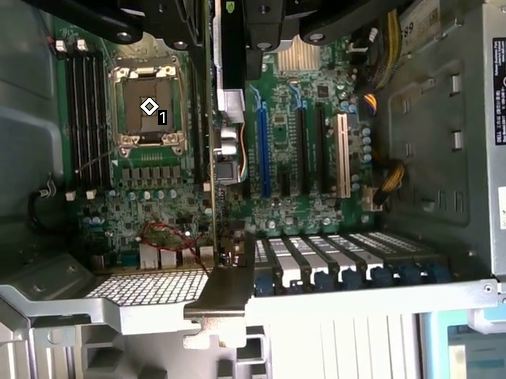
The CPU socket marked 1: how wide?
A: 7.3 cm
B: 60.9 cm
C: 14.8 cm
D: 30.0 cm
A: 7.3 cm
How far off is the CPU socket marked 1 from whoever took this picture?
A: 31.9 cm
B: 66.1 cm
A: 31.9 cm
